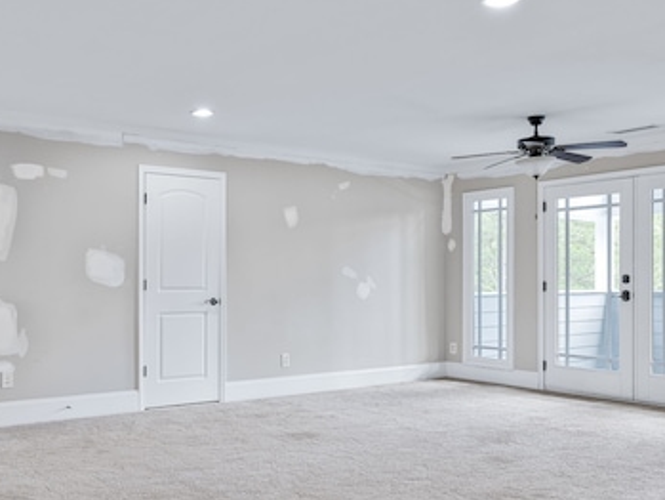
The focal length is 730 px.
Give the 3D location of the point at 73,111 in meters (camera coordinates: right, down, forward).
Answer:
(-1.92, -1.03, 5.29)

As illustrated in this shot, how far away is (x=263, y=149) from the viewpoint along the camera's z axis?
6.82m

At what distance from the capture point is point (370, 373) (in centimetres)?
759

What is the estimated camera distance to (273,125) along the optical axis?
5.98m

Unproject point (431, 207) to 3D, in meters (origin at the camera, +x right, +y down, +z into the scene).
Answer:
(1.07, -0.46, 8.38)

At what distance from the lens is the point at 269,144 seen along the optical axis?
6758mm

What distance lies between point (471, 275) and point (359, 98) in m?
3.56

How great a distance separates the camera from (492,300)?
802cm

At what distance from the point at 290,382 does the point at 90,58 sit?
12.5 feet

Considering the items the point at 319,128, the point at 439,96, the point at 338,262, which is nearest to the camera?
the point at 439,96

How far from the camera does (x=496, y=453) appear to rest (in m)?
4.68

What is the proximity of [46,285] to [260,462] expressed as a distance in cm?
229

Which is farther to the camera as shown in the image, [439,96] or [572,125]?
[572,125]

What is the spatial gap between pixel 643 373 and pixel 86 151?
515cm

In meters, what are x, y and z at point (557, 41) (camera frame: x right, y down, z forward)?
(1.16, -1.09, 4.13)

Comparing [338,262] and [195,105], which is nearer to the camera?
[195,105]

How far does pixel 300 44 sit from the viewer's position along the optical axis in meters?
4.02

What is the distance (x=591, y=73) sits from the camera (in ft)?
15.7

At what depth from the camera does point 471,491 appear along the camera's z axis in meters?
3.79

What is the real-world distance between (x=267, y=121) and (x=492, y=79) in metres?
1.80

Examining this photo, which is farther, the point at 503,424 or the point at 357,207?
the point at 357,207

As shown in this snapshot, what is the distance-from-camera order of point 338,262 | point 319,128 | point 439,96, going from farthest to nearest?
point 338,262 → point 319,128 → point 439,96

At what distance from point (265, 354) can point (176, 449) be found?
2.28m
